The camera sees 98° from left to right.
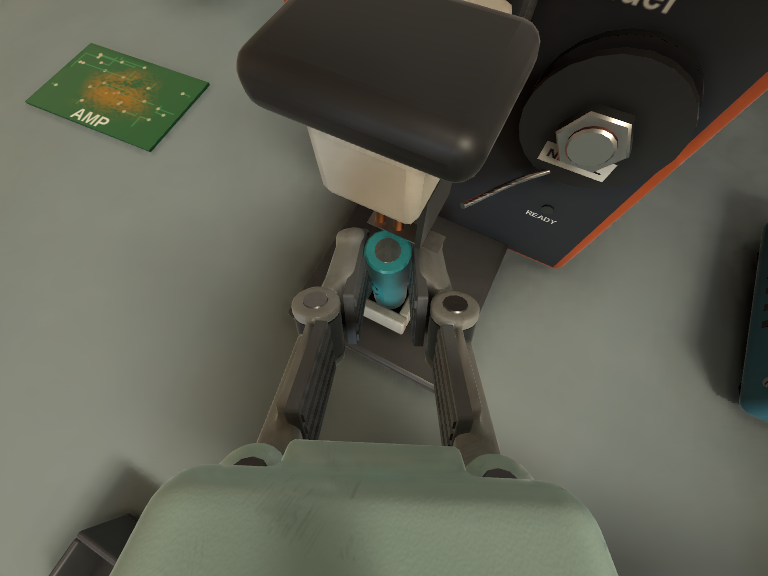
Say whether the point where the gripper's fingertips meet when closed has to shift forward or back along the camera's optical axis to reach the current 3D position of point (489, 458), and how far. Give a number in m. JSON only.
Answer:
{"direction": "back", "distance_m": 0.070}

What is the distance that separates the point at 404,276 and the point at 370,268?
0.65 inches

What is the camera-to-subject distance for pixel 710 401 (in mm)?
188

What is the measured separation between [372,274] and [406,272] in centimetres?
1.4

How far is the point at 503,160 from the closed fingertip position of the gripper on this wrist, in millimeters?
76

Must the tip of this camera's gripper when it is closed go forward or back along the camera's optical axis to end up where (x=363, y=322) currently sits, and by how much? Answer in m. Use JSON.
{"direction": "forward", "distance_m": 0.053}

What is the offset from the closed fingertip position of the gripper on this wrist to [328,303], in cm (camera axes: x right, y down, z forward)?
(-1.9, 1.1, -3.4)

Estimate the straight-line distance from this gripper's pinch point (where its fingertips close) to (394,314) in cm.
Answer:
3.9

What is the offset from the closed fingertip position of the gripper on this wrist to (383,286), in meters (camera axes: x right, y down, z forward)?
(-0.002, 0.006, 0.004)

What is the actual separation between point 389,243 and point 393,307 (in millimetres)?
61

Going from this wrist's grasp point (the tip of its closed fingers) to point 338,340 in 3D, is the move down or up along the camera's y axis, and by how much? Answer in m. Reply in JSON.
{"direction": "down", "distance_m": 0.024}

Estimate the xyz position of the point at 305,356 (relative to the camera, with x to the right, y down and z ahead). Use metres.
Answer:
(-0.021, 0.018, 0.088)

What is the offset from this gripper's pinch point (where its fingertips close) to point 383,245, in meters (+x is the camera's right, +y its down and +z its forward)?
(-0.002, -0.010, -0.012)

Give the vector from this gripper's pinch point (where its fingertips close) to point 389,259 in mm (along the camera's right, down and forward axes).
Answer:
(0, -4, -13)

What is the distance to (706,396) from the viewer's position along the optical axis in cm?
18.9

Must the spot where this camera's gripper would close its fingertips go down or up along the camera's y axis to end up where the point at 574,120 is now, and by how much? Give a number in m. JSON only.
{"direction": "up", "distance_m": 0.047}

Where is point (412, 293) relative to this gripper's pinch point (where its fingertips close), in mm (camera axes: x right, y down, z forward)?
(8, 8, -17)

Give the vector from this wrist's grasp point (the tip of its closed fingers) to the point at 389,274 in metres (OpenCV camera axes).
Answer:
(0.000, 0.001, -0.013)

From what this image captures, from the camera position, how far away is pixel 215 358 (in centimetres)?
20.1

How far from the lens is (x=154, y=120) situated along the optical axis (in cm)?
26.8
